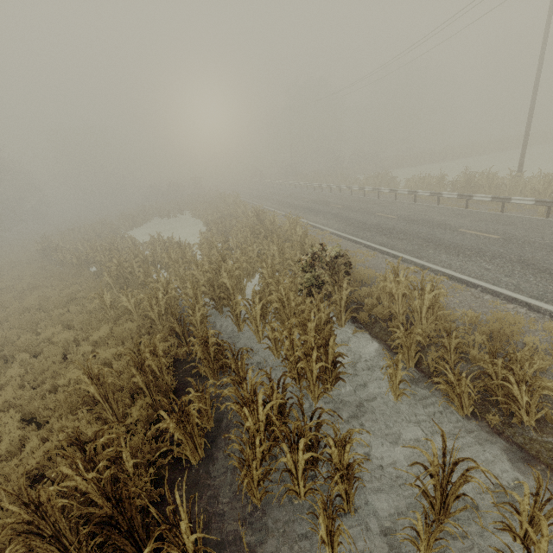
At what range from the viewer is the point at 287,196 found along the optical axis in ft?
103

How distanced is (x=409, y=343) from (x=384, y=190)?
19.0 metres

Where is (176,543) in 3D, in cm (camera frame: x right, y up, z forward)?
(-122, -327, 339)

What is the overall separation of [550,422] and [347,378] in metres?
3.52

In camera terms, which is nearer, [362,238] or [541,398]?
[541,398]

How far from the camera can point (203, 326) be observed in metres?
8.82

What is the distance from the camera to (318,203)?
24.5m

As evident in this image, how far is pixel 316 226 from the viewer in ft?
59.4

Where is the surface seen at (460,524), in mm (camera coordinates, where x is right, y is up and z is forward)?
(2621, -3529, 3928)

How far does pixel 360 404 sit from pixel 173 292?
679 centimetres

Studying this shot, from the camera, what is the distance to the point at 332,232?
16375 millimetres

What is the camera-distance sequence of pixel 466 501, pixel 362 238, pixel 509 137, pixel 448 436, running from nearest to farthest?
pixel 466 501, pixel 448 436, pixel 362 238, pixel 509 137

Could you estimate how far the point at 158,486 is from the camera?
16.3 feet

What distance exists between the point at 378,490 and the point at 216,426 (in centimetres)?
331

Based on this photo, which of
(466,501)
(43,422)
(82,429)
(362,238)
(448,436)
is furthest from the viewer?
(362,238)

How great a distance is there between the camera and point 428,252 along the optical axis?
11.2 m

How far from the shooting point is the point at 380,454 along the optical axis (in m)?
4.96

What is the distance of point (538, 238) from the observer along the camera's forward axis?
10.6 meters

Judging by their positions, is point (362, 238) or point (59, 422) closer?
point (59, 422)

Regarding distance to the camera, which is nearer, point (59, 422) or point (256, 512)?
point (256, 512)
